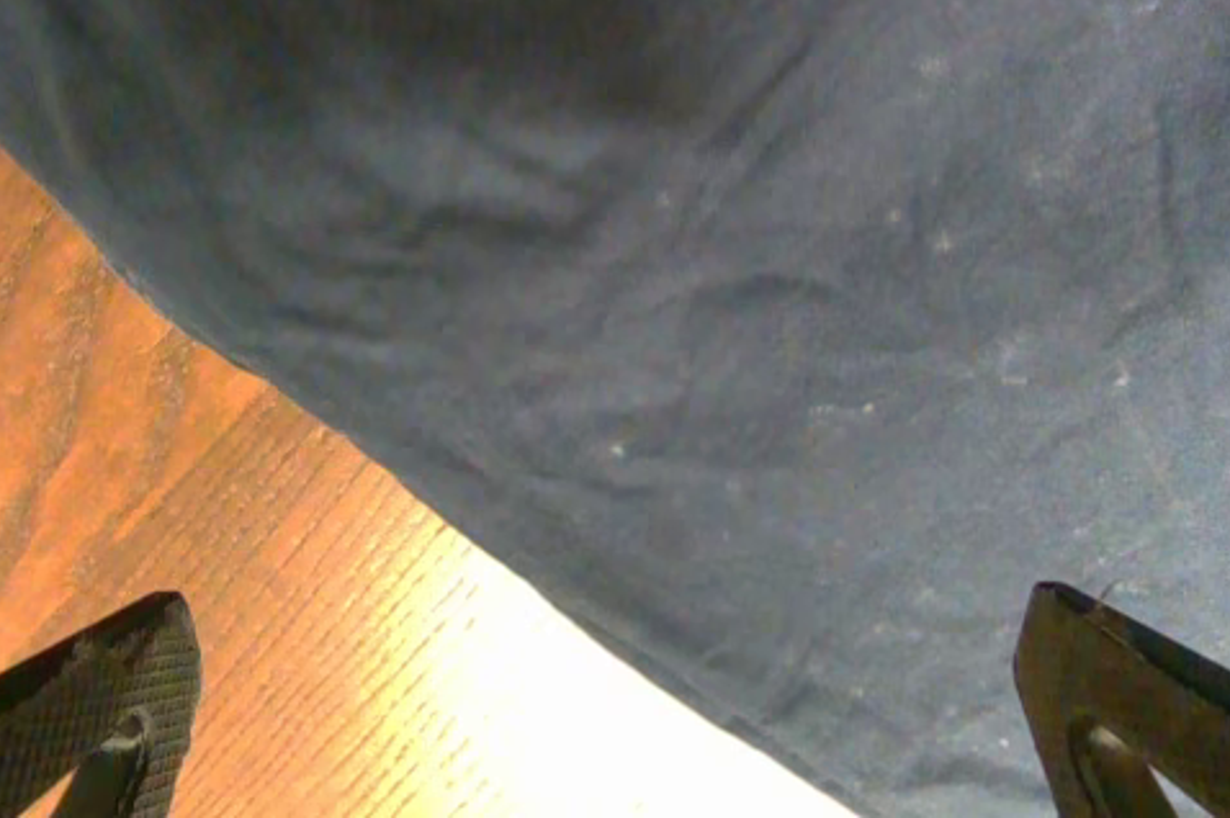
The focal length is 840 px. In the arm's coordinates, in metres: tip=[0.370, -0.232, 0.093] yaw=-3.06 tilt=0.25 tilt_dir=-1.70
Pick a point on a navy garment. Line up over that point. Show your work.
Navy garment: pixel (822, 235)
Where the gripper would land: (578, 427)
Error right in the picture ~ 0.052 m
Error up in the picture ~ 0.044 m
Picture right, in the arm's axes = (cos(yaw), sin(yaw)) = (cos(-3.06), sin(-3.06)) = (-0.997, -0.082)
Picture up, in the arm's axes = (-sin(yaw), cos(yaw)) = (0.082, -0.997)
Move = error right * picture right + error up * picture up = 0.052 * (-0.997, -0.082) + 0.044 * (0.082, -0.997) = (-0.048, -0.048) m
New position = tip + move = (0.370, -0.232) + (-0.048, -0.048) = (0.322, -0.280) m
Distance to move = sqrt((-0.048)**2 + (-0.048)**2) = 0.068 m
Lined up already (within 0.02 m)? 0.068 >= 0.02, so no
